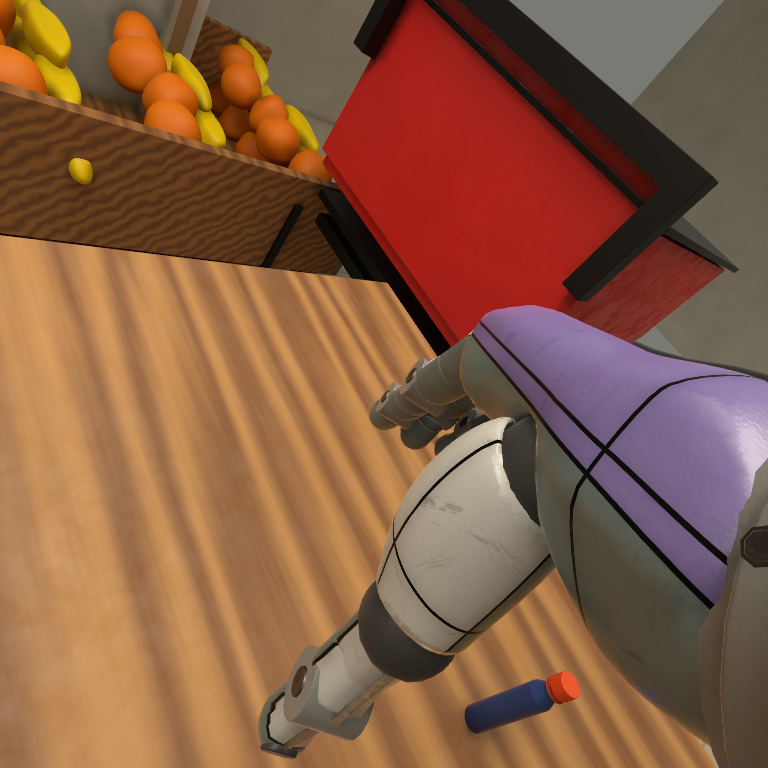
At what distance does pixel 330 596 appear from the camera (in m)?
0.510

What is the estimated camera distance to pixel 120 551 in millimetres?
426

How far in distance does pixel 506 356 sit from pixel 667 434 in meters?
0.048

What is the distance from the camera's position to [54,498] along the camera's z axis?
1.386ft

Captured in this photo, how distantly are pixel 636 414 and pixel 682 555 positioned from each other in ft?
0.066

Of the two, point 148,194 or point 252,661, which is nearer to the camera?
point 252,661

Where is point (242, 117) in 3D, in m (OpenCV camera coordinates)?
(-0.620, -1.167, 2.197)

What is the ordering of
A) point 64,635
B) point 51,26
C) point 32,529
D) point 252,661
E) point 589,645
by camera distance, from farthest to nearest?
point 51,26 > point 589,645 > point 252,661 > point 32,529 > point 64,635

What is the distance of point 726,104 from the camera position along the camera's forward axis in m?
5.356

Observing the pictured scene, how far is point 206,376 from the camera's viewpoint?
1.966 feet

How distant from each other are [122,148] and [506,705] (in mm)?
1406

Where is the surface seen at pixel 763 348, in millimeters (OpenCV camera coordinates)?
(3988, -373, 5272)

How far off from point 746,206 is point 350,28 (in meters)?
4.522

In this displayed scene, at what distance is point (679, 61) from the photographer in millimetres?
5624

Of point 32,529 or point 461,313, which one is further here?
point 461,313

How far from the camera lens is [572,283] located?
98.7 centimetres

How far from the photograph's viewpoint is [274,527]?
0.523 metres

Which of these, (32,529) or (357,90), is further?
(357,90)

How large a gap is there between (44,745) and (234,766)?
131mm

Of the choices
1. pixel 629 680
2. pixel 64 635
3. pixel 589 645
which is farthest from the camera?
pixel 589 645

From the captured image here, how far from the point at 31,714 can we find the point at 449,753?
35.5cm

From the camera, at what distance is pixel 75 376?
50.3cm

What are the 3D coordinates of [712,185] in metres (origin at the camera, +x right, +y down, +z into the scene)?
(0.556, -0.336, 0.849)
